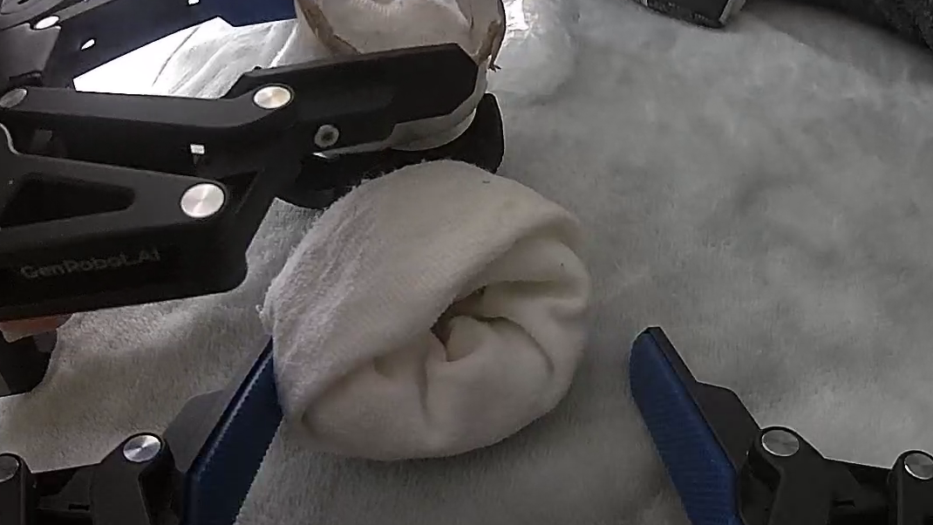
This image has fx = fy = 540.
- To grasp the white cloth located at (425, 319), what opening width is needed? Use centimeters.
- 6.6 cm.
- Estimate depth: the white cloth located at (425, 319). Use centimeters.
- 9.7 cm.
